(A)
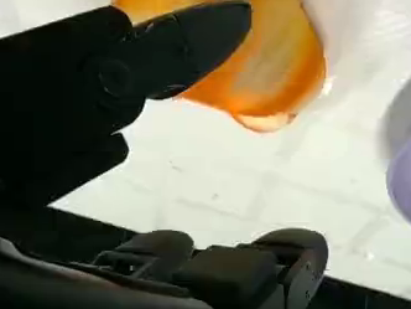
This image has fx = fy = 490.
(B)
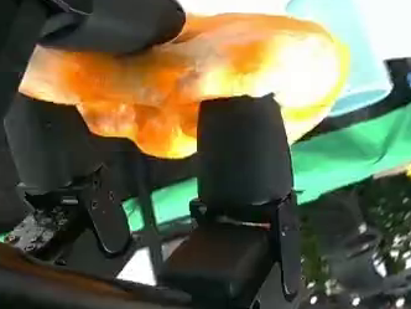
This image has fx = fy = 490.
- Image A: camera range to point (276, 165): 327 mm
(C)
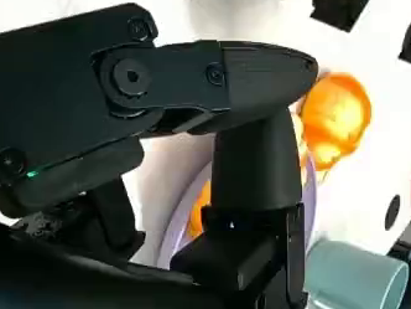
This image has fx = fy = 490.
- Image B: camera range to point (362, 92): 426 mm
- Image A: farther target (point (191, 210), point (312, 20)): Point (191, 210)
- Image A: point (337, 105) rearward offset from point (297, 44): 49 mm
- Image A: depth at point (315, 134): 287 mm
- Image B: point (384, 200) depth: 4201 mm
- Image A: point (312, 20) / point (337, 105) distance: 59 mm
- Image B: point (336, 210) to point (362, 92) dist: 1970 mm
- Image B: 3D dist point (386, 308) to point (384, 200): 966 mm
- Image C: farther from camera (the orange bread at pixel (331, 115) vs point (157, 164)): The orange bread at pixel (331, 115)
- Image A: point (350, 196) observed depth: 334 mm
